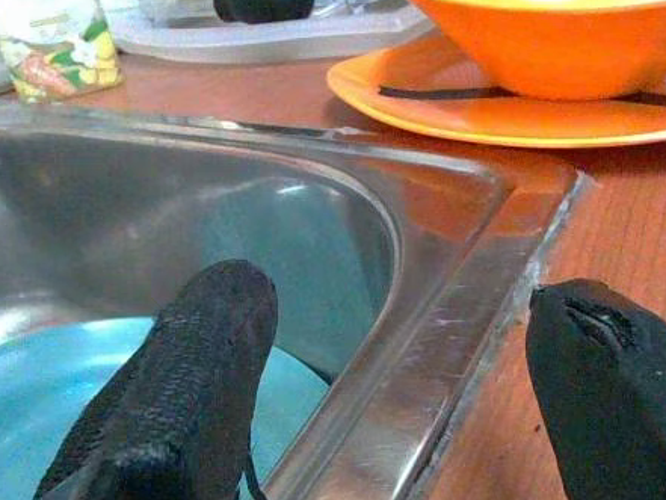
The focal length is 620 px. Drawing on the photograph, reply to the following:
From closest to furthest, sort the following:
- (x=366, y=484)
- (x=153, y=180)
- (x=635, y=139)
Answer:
(x=366, y=484) → (x=635, y=139) → (x=153, y=180)

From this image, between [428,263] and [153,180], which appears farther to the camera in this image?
[153,180]

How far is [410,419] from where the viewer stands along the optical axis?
0.143 metres

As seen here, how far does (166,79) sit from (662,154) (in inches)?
13.66

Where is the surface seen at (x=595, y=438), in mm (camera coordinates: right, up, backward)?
(34, -24, -77)

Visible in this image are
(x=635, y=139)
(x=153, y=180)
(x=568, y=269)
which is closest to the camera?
(x=568, y=269)

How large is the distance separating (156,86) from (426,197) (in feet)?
0.929

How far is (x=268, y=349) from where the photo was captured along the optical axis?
3.90 inches

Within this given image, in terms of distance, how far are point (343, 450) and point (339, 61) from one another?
0.356 meters

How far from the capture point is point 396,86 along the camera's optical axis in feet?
1.086

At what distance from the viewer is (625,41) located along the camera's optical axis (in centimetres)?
24.0

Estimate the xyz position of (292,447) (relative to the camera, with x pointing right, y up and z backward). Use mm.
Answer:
(-9, -46, -142)

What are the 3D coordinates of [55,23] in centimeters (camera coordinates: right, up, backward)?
(-19.1, 15.5, -42.2)

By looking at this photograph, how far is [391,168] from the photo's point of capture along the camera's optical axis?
0.265 meters

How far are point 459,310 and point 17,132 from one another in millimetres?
327

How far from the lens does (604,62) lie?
0.831 ft

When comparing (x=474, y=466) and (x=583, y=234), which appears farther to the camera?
(x=583, y=234)

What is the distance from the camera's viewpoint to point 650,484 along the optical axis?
6.4 cm

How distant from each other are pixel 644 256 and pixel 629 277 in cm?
1.5

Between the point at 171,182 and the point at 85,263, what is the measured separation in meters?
0.116

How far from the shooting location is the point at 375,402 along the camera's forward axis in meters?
0.149

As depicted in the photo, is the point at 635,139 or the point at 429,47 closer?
the point at 635,139

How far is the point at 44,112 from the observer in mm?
401
